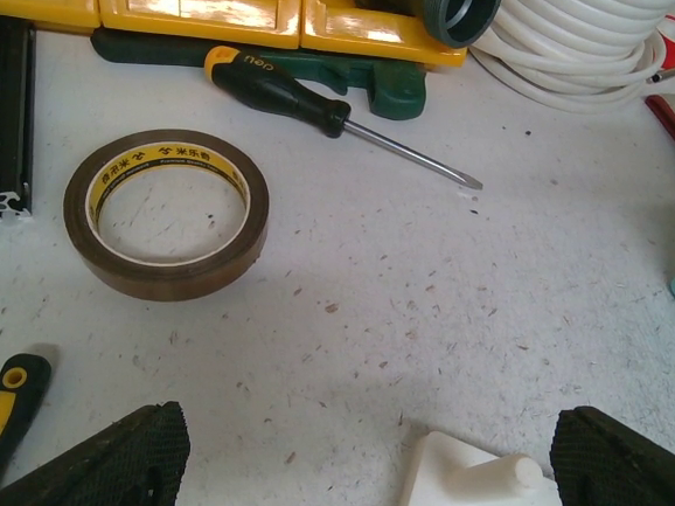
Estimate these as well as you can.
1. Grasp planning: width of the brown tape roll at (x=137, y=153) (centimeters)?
That'd be about 9.6 centimeters.
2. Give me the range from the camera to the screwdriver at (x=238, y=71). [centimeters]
Around 28.2 centimeters.
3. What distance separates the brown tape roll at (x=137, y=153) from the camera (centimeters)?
Maybe 24.7 centimeters.
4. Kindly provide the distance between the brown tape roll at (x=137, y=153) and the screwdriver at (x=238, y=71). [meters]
That's roughly 0.083 meters.
